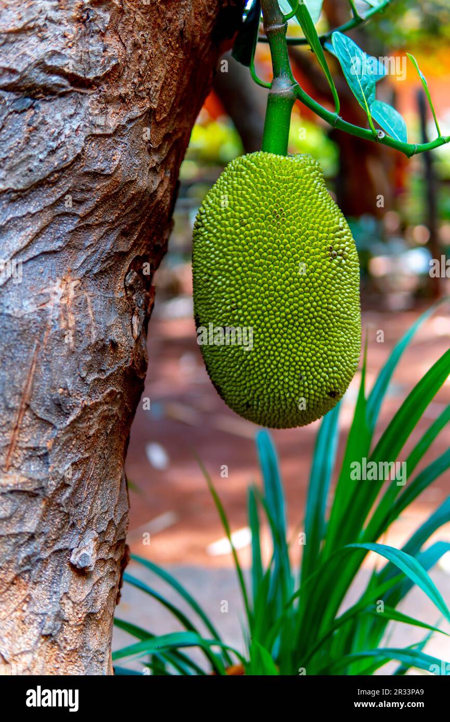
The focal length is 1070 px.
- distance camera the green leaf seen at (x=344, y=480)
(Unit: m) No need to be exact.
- Approximately 1.50 m.
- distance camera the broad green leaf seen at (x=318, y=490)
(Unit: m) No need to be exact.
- Approximately 1.66 m.
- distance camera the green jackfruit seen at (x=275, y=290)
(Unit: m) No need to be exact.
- Approximately 1.19 m.
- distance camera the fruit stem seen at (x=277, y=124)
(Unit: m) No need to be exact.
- Approximately 1.24 m.
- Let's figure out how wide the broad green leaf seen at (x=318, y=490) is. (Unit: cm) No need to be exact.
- Approximately 3 cm.
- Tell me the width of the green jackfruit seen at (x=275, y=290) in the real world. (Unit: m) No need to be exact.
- Approximately 0.19 m.
